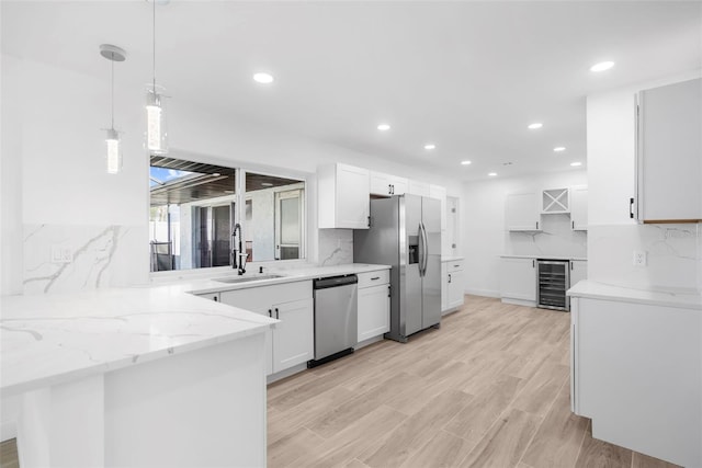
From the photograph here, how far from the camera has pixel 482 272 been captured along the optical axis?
7211 millimetres

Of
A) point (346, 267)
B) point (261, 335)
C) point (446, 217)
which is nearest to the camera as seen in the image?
point (261, 335)

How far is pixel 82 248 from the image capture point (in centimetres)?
245

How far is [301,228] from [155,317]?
2.76m

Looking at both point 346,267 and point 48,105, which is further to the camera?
point 346,267

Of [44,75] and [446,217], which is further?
[446,217]

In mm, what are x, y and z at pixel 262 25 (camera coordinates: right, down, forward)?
(-497, -1173, 1886)

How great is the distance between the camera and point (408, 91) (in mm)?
2773

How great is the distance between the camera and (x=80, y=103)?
2463mm

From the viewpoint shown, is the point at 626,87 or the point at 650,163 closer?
the point at 650,163

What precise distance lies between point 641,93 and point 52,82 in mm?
3977

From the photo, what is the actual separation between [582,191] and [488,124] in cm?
346

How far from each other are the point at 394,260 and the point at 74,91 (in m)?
3.36

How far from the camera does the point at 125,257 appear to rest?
8.67 ft

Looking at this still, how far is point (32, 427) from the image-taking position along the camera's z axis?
129 cm

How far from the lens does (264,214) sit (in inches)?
159

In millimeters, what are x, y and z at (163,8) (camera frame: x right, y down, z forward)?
(-958, -1158, 1717)

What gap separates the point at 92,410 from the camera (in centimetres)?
100

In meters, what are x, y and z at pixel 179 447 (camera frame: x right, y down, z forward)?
(-0.63, 0.78, 1.22)

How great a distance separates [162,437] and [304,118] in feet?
9.52

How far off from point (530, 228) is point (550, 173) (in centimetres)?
111

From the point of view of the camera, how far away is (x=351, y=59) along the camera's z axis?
226cm

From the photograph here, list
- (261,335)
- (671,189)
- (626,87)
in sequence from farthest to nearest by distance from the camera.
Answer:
(626,87), (671,189), (261,335)
